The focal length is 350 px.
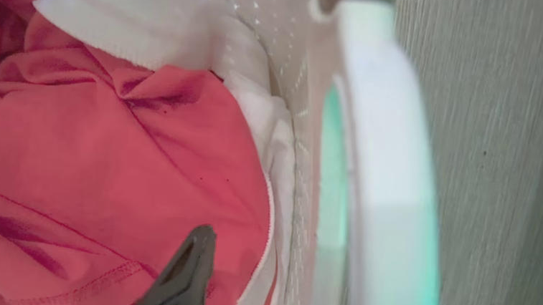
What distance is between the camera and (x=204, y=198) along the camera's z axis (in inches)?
6.37

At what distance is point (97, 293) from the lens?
15.8cm

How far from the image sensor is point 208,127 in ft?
0.544

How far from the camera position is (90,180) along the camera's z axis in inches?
6.35

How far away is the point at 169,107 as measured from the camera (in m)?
0.170

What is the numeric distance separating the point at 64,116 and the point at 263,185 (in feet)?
0.310

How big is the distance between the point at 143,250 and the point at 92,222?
0.026m

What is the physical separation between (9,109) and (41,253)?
66mm

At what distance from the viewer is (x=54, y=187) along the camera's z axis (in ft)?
0.527

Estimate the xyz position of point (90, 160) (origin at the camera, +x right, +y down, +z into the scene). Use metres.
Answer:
(-0.081, 0.004, 0.160)

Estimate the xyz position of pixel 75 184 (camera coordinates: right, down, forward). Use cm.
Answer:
(-8.9, 1.5, 16.1)

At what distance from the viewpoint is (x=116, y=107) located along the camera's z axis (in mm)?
163

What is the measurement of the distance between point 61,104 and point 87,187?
0.129 feet

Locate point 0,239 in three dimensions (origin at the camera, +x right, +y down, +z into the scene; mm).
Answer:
(-118, 38, 152)

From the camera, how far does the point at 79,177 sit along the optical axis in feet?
0.526

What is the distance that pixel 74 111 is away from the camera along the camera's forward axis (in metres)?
0.162
